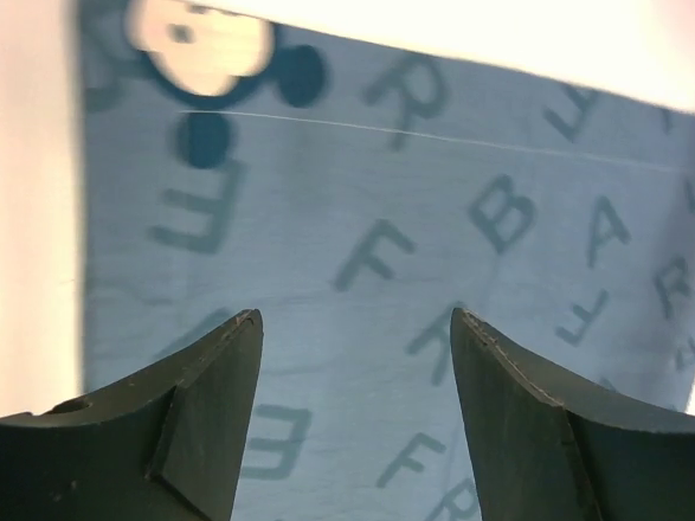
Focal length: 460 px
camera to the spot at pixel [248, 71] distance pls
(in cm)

25.2cm

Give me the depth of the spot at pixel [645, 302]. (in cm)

42.8cm

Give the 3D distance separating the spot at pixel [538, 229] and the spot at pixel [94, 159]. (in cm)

30.3cm

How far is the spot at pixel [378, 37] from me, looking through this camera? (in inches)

10.8in

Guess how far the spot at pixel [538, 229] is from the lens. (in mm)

355mm

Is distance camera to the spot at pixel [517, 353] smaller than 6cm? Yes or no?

no

